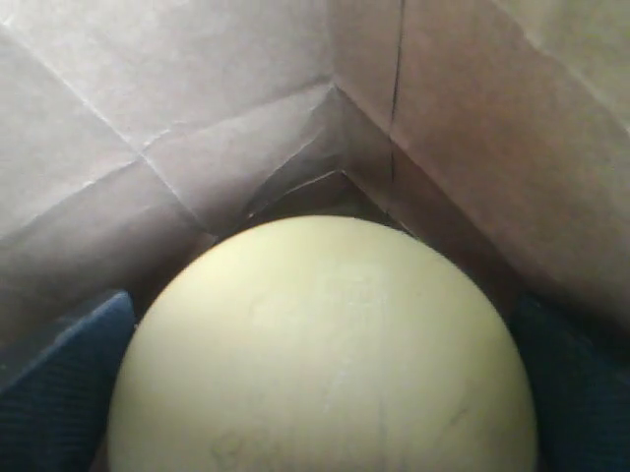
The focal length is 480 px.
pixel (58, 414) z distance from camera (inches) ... 2.9
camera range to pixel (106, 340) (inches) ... 3.5
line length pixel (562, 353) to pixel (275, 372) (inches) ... 1.9
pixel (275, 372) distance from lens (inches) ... 3.0
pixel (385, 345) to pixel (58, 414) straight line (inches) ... 2.0
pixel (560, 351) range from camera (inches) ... 3.3
